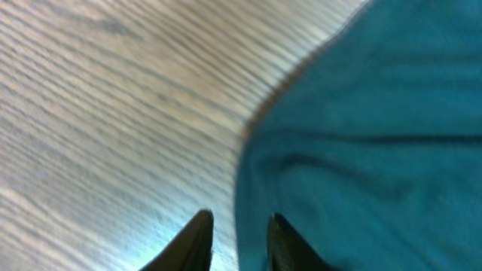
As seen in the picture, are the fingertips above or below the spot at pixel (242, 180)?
below
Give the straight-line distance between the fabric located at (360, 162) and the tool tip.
8.5 cm
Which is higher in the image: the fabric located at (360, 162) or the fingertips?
the fabric located at (360, 162)
